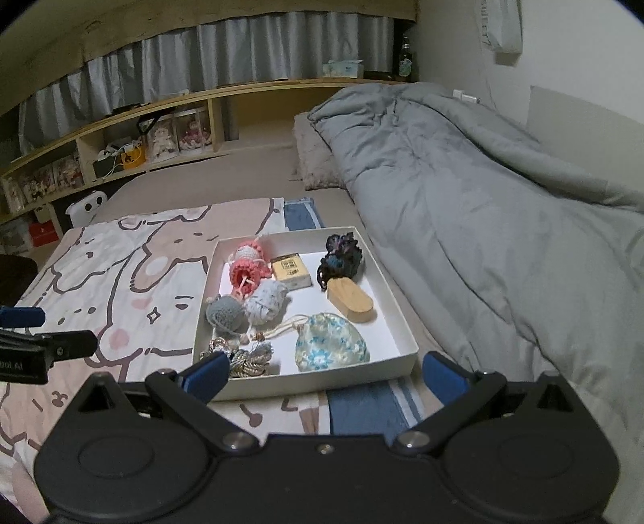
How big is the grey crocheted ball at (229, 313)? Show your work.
Physical size ≈ 5.1 cm
Edge pixels: (213, 327), (241, 303)
Size in the image = √((241 − 213)² + (327 − 303)²) = 37 px
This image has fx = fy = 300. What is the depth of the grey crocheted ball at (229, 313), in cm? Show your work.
Distance = focal length × physical size ÷ size in the image = 300 × 5.1 ÷ 37 = 41.4 cm
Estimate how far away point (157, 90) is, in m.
1.125
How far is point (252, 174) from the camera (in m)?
1.010
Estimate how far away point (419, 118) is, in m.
0.771
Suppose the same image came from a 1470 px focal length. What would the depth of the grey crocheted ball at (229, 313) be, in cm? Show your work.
Distance = focal length × physical size ÷ size in the image = 1470 × 5.1 ÷ 37 = 202.6 cm
